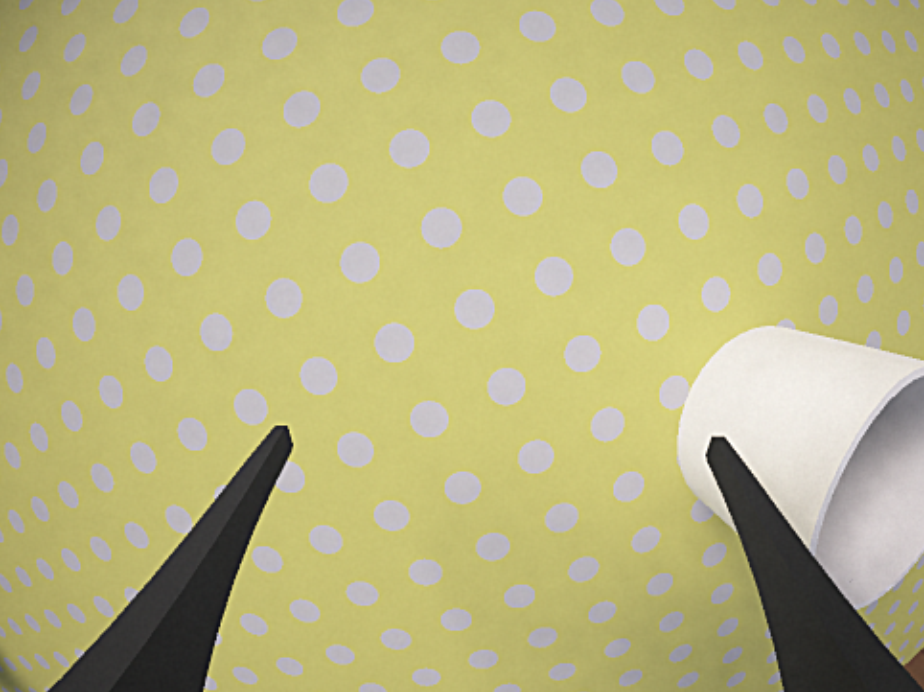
To get my fingers lined up with the mug, which way and how far do I move sideways? Answer in inches. Tell me briefly. Answer: 4 inches to the right or so.
lateral offset of point (114, 351) from the gripper fingers? Answer in inches. Tell me briefly. Answer: It comes to 6 inches to the left.
am i left of point (326, 77)
Write 1 for yes and 0 for no. Answer: 0
